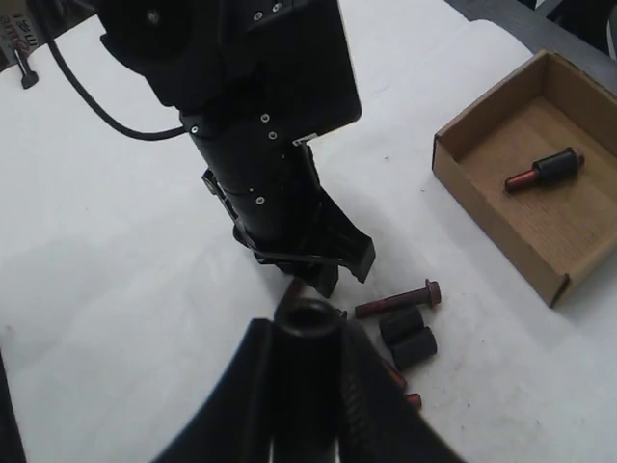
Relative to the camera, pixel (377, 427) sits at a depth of 3 inches.
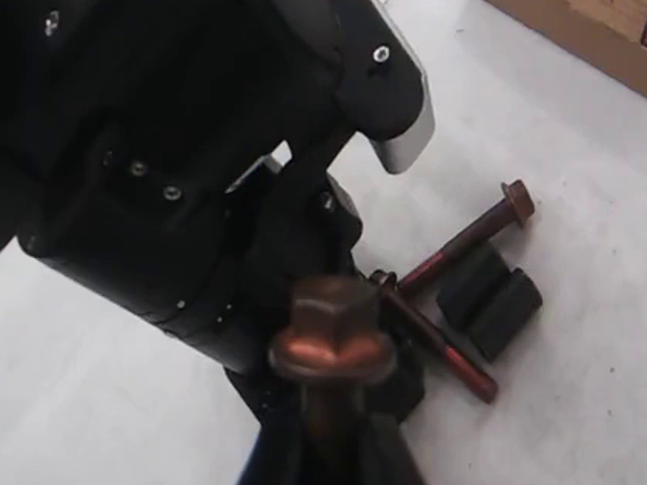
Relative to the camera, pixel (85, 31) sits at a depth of 7 inches.
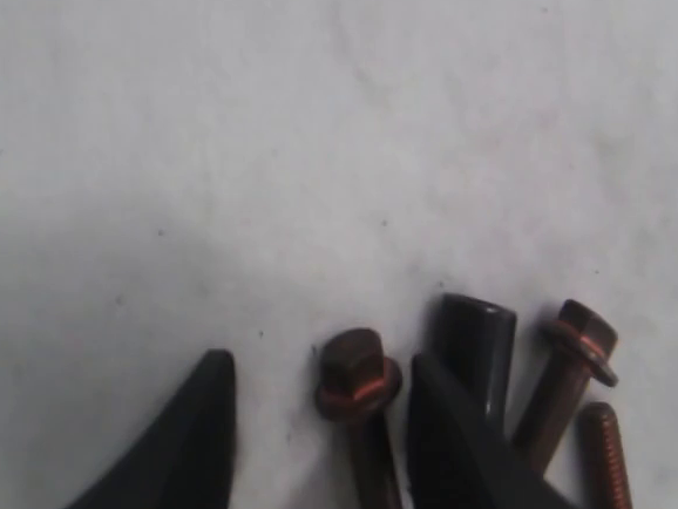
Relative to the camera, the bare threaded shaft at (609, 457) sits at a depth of 6 inches.
